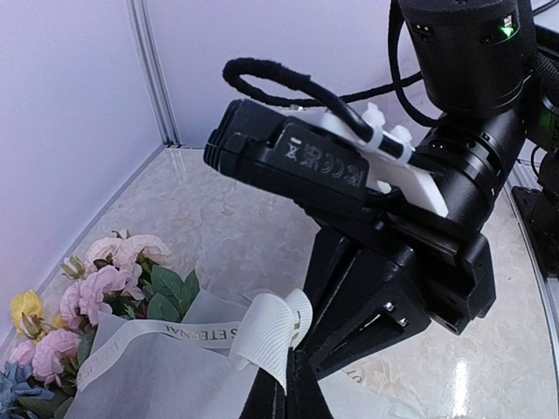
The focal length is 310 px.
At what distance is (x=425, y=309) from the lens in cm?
13.5

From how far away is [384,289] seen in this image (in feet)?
0.39

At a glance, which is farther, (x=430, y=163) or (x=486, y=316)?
(x=486, y=316)

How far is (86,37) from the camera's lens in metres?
0.42

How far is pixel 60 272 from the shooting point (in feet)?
1.30

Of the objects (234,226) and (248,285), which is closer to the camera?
(248,285)

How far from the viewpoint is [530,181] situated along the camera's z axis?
465 mm

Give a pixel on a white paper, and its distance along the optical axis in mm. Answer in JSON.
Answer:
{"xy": [148, 384], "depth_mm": 216}

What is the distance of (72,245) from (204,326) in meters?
0.35

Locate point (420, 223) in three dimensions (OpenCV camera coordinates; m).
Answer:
(0.059, 0.005, 0.121)

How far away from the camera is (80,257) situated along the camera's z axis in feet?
1.38

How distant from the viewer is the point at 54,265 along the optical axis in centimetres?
42.6

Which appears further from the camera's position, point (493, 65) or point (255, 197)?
point (255, 197)

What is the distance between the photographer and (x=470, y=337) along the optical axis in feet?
0.92

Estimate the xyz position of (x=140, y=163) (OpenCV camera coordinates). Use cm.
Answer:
(-31.1, -10.3, 63.3)

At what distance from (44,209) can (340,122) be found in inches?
20.13

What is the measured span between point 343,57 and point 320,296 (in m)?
0.50

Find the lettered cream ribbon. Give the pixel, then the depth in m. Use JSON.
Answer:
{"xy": [158, 329], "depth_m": 0.239}

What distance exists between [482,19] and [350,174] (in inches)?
3.37
